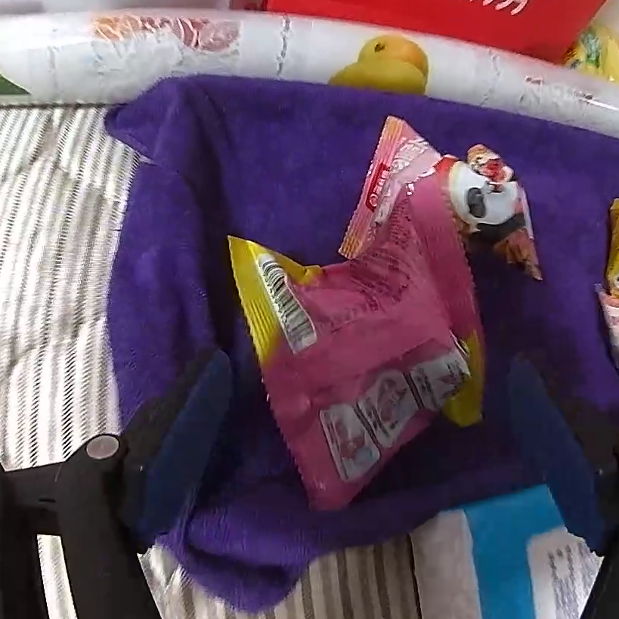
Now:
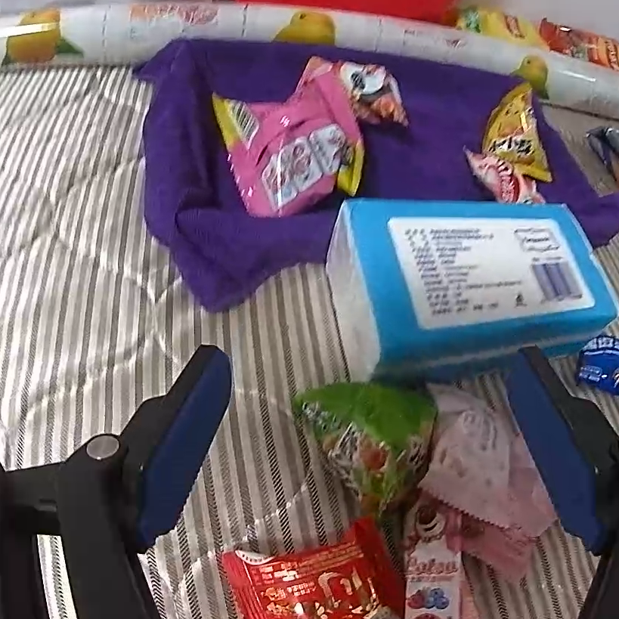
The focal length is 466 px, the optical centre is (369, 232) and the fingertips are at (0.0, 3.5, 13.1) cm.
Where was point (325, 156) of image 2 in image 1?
[431, 393]
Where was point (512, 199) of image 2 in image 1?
out of view
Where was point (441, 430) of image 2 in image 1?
out of view
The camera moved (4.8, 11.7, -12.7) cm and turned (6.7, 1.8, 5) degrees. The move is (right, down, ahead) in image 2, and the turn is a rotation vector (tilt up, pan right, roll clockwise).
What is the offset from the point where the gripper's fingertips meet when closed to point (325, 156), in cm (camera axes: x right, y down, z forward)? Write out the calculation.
In image 1: (431, 393)
Lens distortion: small
Without the rotation = (431, 393) rotated by (-6.7, -1.8, -5) degrees = (436, 450)
Disparity in y = 450 − 156 = 294 px
Pixels from centre = 450 − 232 = 218 px
Depth = (focal length × move down − pixels from centre × move ahead) / disparity = (466 × 11.7 − 218 × (-12.7)) / 294 = (5452.2 − (-2768.6)) / 294 = 8220.8 / 294 = 28.0 cm
Right of the camera = (x − centre x) × depth / focal length = (325 − 369) × 28.0 / 466 = -2.6 cm
Down from the camera = (y − centre y) × depth / focal length = (156 − 232) × 28.0 / 466 = -4.6 cm
From the fingertips = (right, down, depth) − fingertips = (-2.6, -4.6, 28.0) − (0.0, 3.5, 13.1) = (-2.6, -8.1, 14.9) cm
If I closed now, would that point be between the fingertips? no
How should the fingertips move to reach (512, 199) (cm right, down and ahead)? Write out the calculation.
In image 1: out of view, so can't triangulate
Depth ≈ 33.9 cm
Right of the camera ≈ 10.8 cm
Down from the camera ≈ -2.4 cm
From the fingertips = (right, down, depth) − fingertips = (10.8, -2.4, 33.9) − (0.0, 3.5, 13.1) = (10.8, -5.9, 20.8) cm
If I closed now, would that point be between the fingertips? no
